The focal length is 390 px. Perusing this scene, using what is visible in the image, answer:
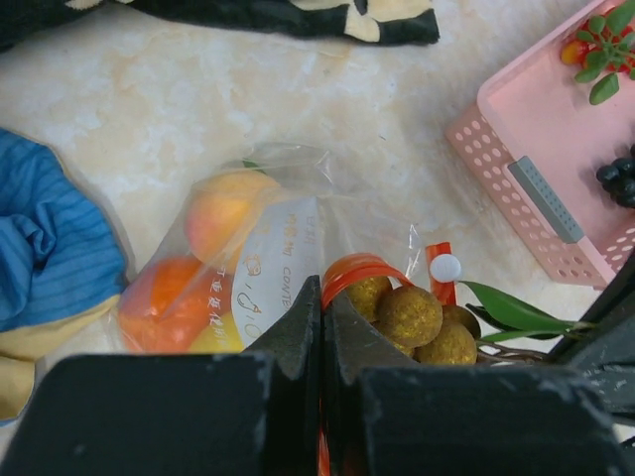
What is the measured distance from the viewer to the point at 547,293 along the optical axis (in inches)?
15.09

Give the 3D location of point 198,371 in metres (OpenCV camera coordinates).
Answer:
(-0.011, 0.012, 0.034)

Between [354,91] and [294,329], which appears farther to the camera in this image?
[354,91]

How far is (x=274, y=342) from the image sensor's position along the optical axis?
8.6 cm

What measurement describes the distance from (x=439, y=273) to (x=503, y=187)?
0.195 m

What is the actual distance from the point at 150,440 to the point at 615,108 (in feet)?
1.750

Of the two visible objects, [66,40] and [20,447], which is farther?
[66,40]

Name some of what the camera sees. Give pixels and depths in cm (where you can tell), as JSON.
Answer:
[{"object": "zipper", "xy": [362, 268]}, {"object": "orange", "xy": [164, 303]}, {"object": "basket", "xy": [556, 129], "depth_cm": 40.2}, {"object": "table", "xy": [248, 99], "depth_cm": 35.6}, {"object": "bag", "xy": [278, 248]}]

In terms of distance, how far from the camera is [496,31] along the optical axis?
16.00 inches

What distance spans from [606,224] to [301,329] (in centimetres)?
42.8

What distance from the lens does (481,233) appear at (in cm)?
37.9

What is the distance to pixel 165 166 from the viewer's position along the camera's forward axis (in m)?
0.338

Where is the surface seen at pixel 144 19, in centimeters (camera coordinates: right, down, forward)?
(-16.2, -19.9, 34.8)

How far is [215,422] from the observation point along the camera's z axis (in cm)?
3.1

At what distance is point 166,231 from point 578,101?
0.439 meters

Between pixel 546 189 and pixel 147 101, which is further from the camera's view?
pixel 147 101

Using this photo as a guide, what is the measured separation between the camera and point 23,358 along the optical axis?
11.58 inches

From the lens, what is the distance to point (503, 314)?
17.0 cm
